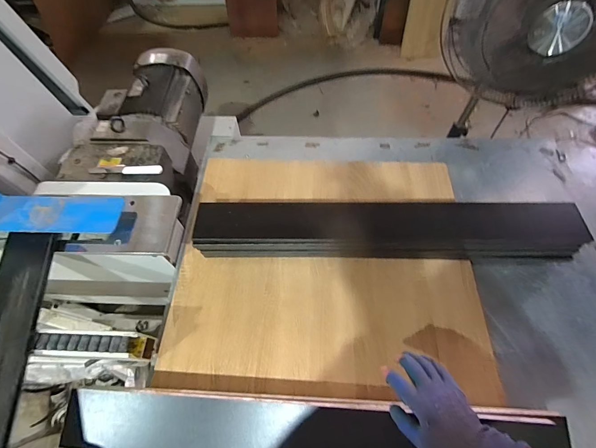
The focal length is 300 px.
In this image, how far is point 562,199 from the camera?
76.7 cm

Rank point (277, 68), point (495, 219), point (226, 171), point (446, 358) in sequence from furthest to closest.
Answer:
point (277, 68)
point (226, 171)
point (495, 219)
point (446, 358)

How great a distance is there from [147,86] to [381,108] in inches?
63.24

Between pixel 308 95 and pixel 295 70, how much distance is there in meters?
0.61

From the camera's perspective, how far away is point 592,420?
0.54 metres

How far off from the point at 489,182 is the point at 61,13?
274.2 centimetres

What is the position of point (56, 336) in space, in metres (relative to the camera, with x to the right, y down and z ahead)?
(-0.411, 0.191, 0.513)

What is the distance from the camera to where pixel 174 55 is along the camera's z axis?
95.5 centimetres

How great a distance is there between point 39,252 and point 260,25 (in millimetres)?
2354

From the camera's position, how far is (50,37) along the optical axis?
2.00 metres

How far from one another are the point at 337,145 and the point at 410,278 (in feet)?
1.39

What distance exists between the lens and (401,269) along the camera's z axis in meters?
0.67

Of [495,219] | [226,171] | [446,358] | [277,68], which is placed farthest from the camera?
[277,68]

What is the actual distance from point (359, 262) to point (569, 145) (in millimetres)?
2041

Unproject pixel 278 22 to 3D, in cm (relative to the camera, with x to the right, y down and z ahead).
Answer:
(-15.6, -160.0, 236.3)

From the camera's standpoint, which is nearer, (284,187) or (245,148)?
(284,187)

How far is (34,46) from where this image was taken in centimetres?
95.9

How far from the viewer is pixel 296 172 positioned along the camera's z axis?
0.81 meters

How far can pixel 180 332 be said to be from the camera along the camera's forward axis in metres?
0.61

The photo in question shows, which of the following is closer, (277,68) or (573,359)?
(573,359)

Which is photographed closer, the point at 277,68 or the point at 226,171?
the point at 226,171

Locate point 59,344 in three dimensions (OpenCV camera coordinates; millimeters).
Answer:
(-400, 202, 506)

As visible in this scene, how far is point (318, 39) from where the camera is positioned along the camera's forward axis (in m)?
2.29
